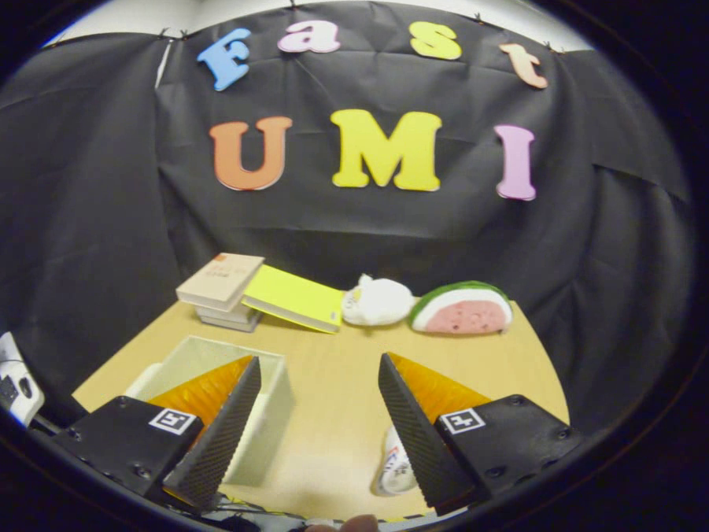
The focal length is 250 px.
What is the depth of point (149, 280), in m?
0.897
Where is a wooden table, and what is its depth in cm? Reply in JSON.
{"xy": [331, 405], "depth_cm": 40.1}
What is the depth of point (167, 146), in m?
0.799
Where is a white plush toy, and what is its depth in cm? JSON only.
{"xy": [376, 300], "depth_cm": 60.5}
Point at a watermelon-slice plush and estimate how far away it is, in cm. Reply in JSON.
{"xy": [463, 309], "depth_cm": 55.5}
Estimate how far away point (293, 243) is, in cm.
86.4
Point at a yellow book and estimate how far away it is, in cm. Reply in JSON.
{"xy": [294, 298], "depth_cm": 62.9}
